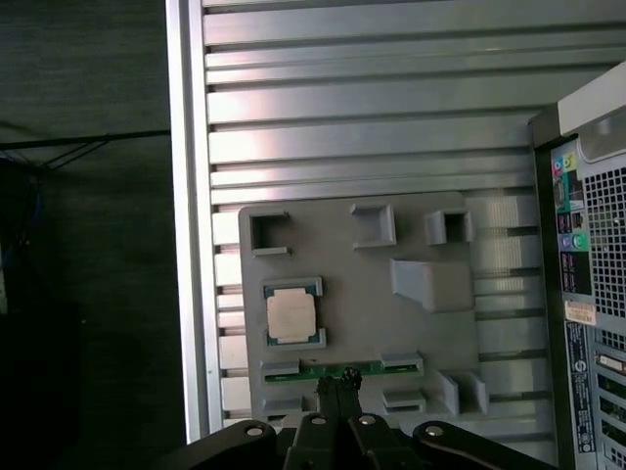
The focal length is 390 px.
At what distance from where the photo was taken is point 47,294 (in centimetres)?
120.7

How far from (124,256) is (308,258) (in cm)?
103.9

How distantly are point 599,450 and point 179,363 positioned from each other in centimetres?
110.3

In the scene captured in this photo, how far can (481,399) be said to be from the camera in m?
0.333

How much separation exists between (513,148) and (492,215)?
0.070m

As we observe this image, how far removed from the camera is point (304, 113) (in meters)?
0.380

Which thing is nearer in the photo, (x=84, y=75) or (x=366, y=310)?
(x=366, y=310)

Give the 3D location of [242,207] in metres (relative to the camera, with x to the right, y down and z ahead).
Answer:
(-0.068, -0.033, 0.381)

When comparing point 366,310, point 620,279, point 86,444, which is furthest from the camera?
point 86,444

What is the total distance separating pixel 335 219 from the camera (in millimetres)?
371

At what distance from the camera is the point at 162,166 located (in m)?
1.233

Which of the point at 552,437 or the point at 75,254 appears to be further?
the point at 75,254

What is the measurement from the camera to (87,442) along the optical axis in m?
1.197

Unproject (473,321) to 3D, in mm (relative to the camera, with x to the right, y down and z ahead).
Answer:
(155, 78, 368)

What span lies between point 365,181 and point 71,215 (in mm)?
1189

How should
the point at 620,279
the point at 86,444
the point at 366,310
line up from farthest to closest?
the point at 86,444
the point at 366,310
the point at 620,279

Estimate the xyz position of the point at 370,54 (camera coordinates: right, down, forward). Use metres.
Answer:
(0.058, -0.184, 0.382)

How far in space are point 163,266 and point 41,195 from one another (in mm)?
470

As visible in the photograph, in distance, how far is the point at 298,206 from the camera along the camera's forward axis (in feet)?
1.221

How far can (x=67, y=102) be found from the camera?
1.259 m

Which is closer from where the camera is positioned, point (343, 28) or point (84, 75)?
point (343, 28)

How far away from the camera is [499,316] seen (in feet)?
1.232

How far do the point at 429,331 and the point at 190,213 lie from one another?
0.257 metres
